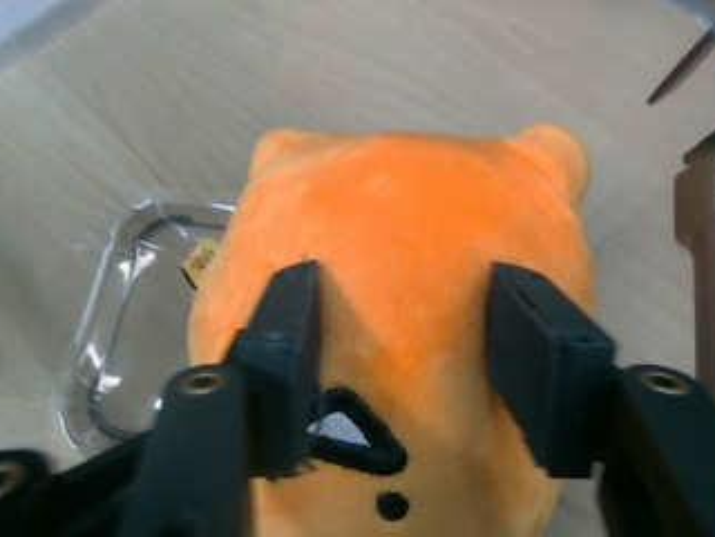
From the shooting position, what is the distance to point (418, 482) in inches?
3.67

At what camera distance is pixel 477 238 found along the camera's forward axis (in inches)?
3.94

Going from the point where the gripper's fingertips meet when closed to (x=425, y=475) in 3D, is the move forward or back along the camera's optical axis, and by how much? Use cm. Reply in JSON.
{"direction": "back", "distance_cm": 1.9}

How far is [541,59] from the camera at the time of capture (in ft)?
0.82

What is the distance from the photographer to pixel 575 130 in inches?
9.35

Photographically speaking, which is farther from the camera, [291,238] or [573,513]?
[573,513]

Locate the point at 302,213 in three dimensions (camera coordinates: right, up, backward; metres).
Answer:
(-0.012, 0.012, -0.108)

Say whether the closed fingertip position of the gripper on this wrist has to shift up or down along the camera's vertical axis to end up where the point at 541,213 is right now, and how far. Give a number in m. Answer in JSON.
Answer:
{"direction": "up", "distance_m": 0.019}

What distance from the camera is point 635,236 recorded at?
0.723ft

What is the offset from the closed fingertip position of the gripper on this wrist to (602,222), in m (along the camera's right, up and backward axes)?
(0.104, 0.028, -0.111)

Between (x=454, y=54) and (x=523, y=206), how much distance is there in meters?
0.18

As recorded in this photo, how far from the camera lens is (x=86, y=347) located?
0.743 ft

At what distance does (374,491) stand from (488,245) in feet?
0.18

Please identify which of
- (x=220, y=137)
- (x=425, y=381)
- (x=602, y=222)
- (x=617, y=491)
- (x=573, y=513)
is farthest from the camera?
(x=220, y=137)

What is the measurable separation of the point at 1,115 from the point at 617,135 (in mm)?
324

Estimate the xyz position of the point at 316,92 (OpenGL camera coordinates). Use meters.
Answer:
(-0.022, 0.092, -0.254)

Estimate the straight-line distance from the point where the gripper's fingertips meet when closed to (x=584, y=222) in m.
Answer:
0.15

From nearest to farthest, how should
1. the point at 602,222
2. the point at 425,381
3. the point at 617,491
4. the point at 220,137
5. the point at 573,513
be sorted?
1. the point at 617,491
2. the point at 425,381
3. the point at 573,513
4. the point at 602,222
5. the point at 220,137

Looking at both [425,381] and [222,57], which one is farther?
[222,57]

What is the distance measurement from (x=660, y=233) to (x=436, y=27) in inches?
6.07

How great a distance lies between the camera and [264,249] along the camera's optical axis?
0.359 feet

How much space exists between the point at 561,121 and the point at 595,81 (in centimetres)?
3.0

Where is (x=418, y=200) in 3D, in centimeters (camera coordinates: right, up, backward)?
(1.3, 1.5, -10.3)

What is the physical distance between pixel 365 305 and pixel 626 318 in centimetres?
16.4

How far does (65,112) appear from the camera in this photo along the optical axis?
26.3 centimetres

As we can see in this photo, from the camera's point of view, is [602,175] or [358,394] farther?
[602,175]

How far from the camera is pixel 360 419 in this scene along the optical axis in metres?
0.09
